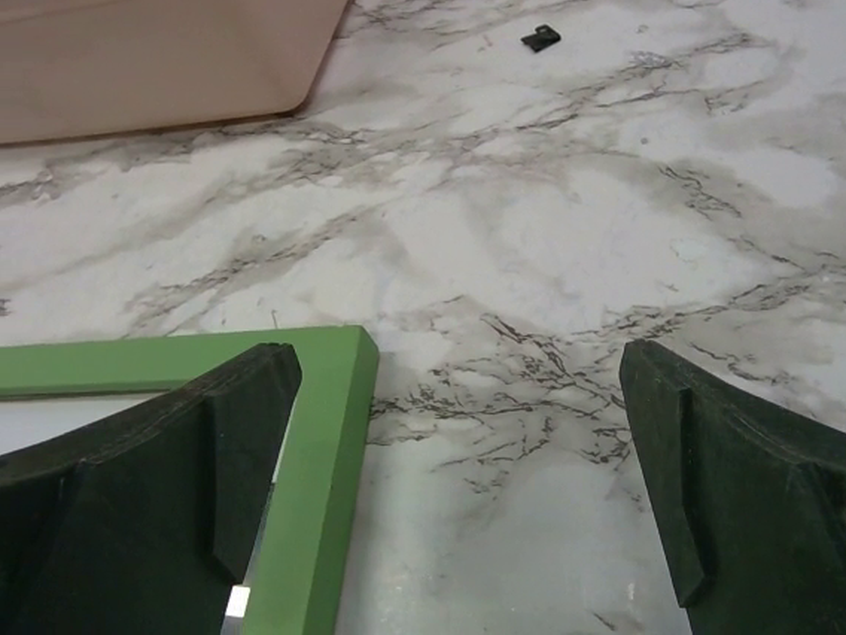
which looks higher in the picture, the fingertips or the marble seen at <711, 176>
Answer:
the marble seen at <711, 176>
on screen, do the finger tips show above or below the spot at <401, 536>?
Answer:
above
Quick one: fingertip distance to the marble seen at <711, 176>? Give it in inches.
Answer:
6.3
